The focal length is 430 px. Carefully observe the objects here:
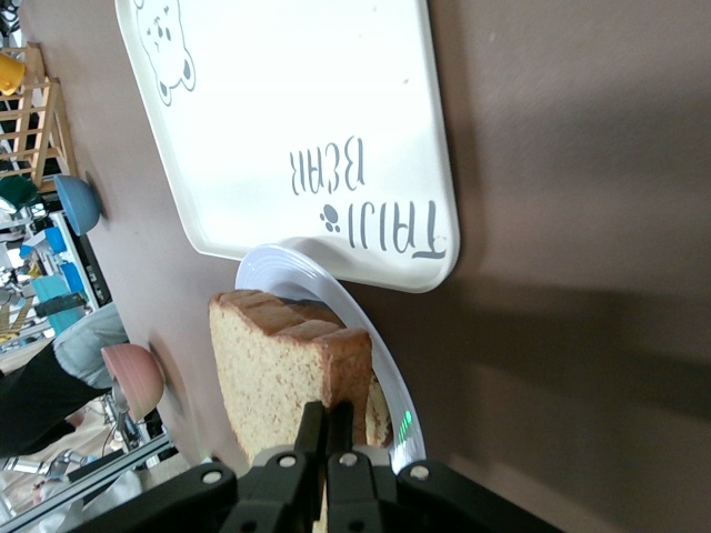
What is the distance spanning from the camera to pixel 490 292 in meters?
0.203

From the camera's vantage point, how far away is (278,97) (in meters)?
0.277

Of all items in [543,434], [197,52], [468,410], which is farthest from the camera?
[197,52]

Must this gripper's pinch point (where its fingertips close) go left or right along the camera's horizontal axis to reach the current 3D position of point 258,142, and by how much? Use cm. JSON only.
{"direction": "left", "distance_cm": 6.2}

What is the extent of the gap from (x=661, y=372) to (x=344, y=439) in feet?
0.387

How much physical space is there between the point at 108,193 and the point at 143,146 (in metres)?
0.350

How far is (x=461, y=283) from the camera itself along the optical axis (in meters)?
0.214

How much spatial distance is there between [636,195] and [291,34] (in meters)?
0.200

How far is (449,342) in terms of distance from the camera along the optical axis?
0.235 meters

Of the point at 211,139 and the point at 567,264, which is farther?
the point at 211,139

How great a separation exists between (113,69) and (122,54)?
57mm

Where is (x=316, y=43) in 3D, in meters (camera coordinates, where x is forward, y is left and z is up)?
(0.233, 0.023, 0.122)

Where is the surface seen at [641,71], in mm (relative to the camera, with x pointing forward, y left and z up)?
(132, -88, 61)

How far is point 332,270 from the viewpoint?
0.954 feet

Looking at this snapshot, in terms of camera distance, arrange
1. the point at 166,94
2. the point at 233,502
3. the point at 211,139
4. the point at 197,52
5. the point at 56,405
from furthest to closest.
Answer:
the point at 56,405
the point at 166,94
the point at 211,139
the point at 197,52
the point at 233,502

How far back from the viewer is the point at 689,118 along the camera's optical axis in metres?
0.127

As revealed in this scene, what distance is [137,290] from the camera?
95.2 centimetres

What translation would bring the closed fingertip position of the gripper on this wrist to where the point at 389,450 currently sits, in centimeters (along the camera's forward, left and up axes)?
(7.5, -2.8, -4.2)

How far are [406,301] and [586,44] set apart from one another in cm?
15.2

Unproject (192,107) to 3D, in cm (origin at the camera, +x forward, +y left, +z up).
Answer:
(37.9, 14.7, 14.3)

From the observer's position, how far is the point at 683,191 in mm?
134

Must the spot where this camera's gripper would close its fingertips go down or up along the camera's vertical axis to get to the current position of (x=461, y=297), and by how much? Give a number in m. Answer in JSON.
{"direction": "up", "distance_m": 0.045}

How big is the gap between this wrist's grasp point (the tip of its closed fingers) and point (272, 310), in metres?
0.062

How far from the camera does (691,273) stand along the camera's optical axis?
0.139m

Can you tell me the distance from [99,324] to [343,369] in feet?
5.788

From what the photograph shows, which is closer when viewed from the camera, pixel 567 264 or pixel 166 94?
pixel 567 264

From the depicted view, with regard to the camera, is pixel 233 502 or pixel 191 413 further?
pixel 191 413
